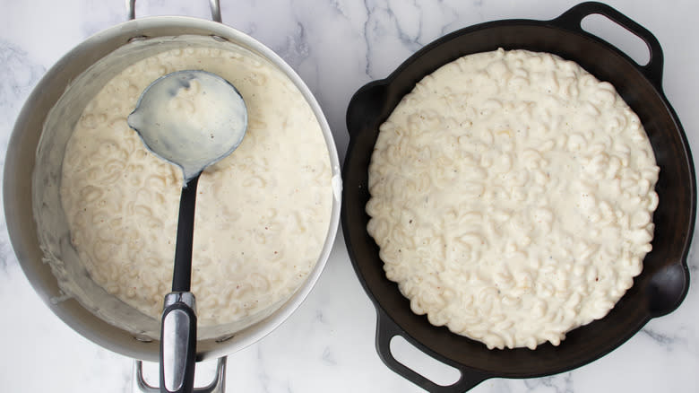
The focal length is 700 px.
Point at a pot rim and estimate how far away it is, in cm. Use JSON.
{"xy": [24, 172], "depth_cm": 59.4}
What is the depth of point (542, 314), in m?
0.630
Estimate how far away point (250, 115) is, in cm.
62.2
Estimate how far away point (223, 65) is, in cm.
62.7
